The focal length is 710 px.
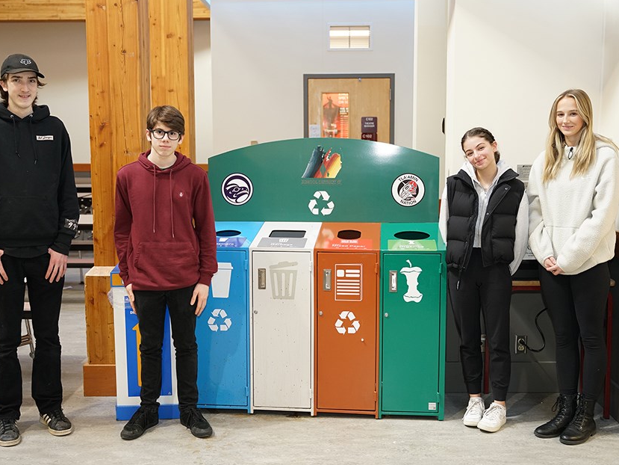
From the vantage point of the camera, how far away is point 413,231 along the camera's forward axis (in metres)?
3.80

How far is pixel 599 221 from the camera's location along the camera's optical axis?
3221 millimetres

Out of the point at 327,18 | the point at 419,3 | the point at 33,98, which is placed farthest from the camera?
the point at 327,18

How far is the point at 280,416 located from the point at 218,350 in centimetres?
47

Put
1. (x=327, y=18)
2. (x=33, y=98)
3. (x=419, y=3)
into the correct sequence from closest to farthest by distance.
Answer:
(x=33, y=98) → (x=419, y=3) → (x=327, y=18)

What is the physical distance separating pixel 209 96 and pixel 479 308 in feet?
30.0

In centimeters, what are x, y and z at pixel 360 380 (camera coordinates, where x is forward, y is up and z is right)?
(363, -75, 26)

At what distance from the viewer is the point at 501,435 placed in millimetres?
3462

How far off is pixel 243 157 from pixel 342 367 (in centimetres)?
127

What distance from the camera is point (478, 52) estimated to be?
156 inches

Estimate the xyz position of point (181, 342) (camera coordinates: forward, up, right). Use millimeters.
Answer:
(3388, -524, -611)

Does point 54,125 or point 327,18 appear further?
point 327,18

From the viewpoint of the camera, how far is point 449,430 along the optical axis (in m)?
3.52

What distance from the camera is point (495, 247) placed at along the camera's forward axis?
336 centimetres

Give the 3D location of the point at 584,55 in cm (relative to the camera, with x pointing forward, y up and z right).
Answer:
(394, 97, 151)

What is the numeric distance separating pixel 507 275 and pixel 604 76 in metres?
1.32

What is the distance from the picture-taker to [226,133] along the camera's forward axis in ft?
31.7

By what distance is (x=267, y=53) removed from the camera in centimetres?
958

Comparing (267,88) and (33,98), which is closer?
(33,98)

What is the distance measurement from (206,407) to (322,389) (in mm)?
620

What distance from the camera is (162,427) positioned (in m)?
3.52

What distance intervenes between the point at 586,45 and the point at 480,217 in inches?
50.5
